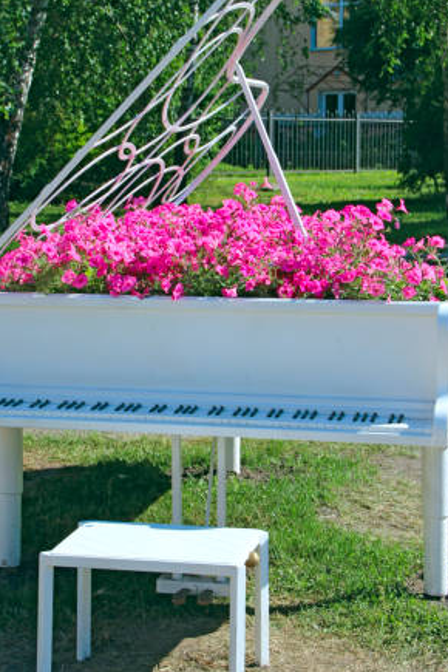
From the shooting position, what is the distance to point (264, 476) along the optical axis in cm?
627

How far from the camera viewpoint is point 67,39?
56.5ft

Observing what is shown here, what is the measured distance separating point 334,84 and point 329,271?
3844 centimetres

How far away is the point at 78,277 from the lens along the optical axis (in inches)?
179

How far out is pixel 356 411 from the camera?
416 centimetres

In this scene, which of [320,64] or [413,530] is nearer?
[413,530]

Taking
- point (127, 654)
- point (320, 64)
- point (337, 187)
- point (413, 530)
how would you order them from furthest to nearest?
point (320, 64) → point (337, 187) → point (413, 530) → point (127, 654)

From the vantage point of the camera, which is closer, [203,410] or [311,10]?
[203,410]

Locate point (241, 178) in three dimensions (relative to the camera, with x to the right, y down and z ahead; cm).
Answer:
(41, -367, 2836)

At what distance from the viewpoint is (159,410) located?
4.28 m

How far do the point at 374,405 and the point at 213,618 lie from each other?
991 mm

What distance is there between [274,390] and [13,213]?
1821 cm

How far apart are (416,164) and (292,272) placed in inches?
725

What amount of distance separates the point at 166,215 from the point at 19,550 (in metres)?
1.61

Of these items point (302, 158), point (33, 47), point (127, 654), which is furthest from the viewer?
point (302, 158)

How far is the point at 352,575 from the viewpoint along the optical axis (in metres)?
4.76

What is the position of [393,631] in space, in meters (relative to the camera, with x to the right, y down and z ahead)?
(0.58, 1.01, 4.26)

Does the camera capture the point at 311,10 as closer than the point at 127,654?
No

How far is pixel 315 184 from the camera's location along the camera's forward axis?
27.6m

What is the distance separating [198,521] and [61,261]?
1474mm

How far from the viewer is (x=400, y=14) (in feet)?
65.0

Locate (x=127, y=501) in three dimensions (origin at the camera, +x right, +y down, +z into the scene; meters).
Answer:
(-0.45, 0.78, 5.78)

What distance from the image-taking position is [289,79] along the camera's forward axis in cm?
3985
